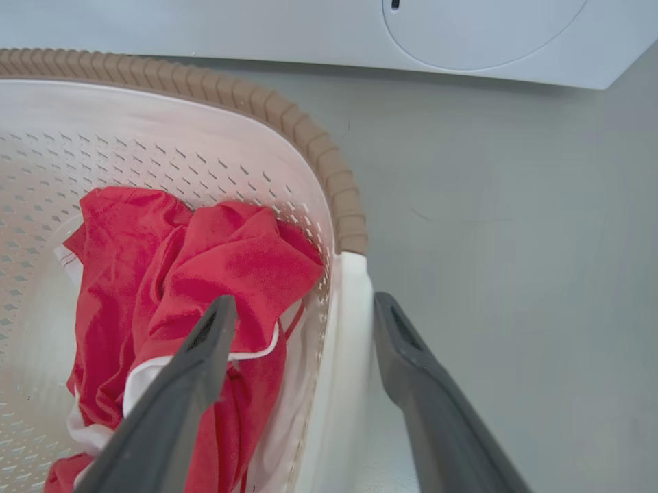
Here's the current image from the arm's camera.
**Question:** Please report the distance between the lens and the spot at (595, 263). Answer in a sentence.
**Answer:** Seen from the camera, the spot at (595, 263) lies at a depth of 25.6 centimetres.

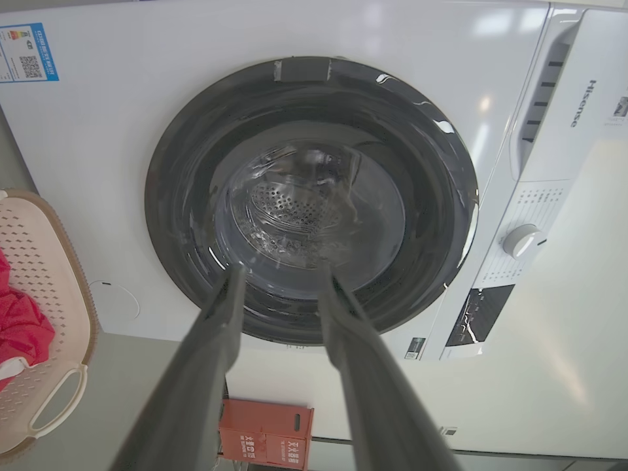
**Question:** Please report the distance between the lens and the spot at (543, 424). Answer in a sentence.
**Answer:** Seen from the camera, the spot at (543, 424) lies at a depth of 112.9 centimetres.

